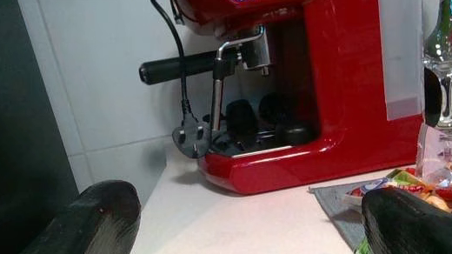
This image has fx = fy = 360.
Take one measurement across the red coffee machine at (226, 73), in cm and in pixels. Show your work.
Real size: about 27.7 cm
Edge pixels: (140, 73), (384, 73)
Size in pixels = 384 - 140 = 244 px
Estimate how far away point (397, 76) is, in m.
0.35
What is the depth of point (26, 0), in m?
0.55
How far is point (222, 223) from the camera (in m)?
0.33
